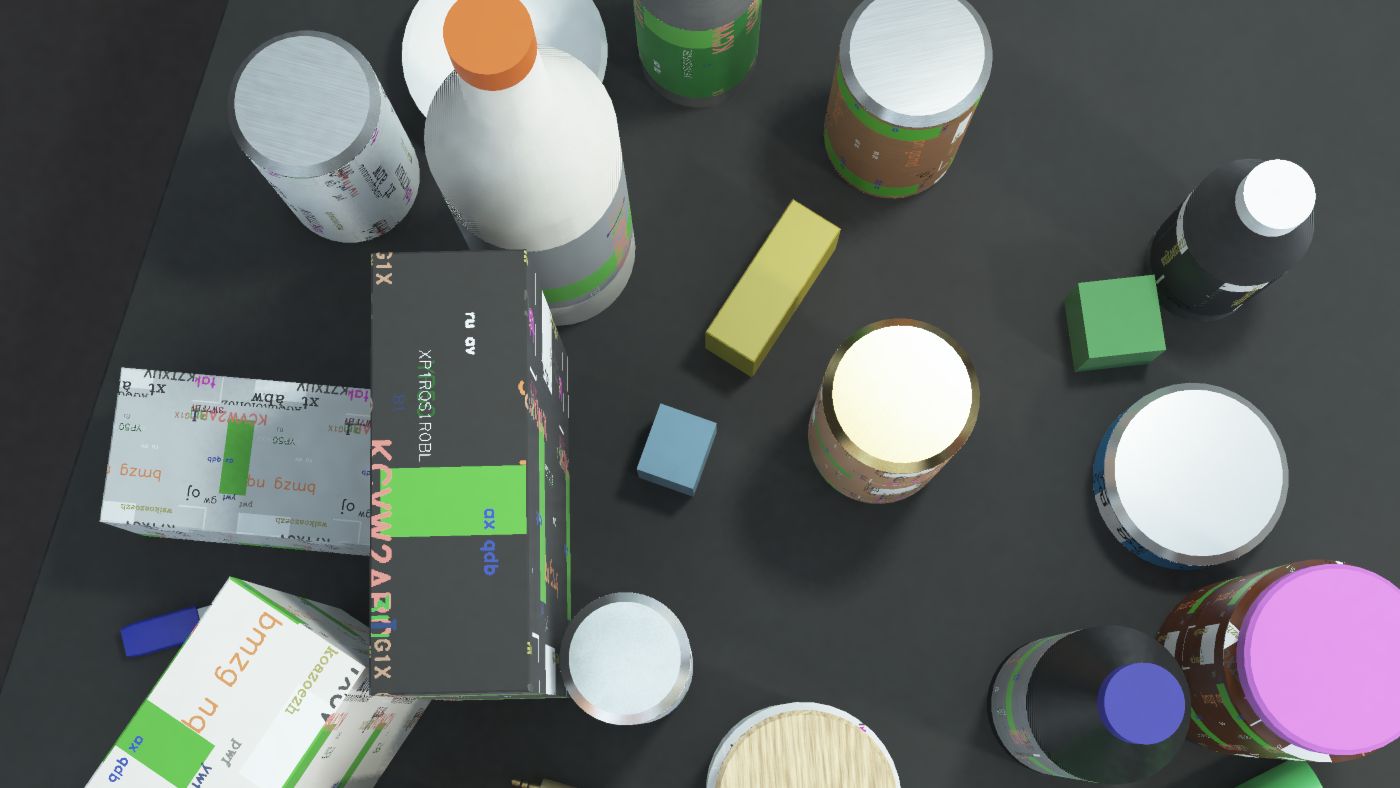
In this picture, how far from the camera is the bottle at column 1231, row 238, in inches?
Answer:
32.4
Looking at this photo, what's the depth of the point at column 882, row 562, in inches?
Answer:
35.7
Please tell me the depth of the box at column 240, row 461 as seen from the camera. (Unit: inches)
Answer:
33.3
